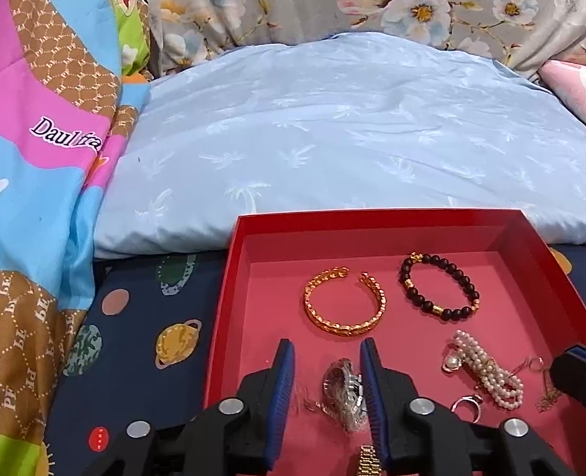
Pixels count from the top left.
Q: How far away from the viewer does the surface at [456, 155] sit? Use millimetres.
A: Depth: 322 mm.
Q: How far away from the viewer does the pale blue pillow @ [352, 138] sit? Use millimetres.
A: Depth: 349 mm.
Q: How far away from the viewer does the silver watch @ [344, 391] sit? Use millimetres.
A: Depth: 158 mm.
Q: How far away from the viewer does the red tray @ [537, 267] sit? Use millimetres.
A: Depth: 194 mm.
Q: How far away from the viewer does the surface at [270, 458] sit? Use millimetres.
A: Depth: 64 mm.
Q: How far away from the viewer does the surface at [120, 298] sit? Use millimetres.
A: Depth: 247 mm.
